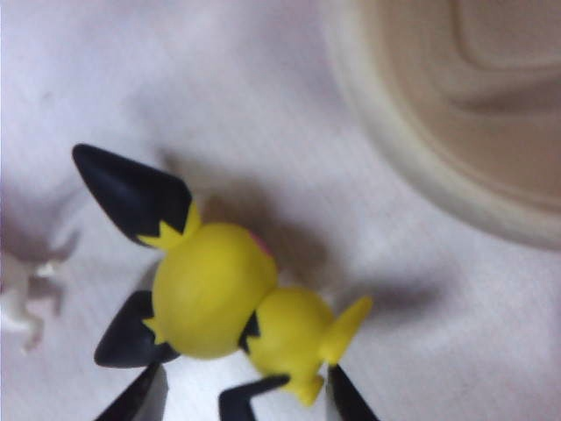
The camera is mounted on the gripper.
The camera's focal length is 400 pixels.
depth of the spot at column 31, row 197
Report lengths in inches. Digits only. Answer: 4.6
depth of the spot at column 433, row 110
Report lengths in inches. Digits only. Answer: 4.0
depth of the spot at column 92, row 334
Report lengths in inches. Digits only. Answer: 4.9
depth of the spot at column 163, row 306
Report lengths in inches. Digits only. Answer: 3.6
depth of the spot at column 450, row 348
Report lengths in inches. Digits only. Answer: 4.4
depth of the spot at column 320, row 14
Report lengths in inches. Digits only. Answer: 3.9
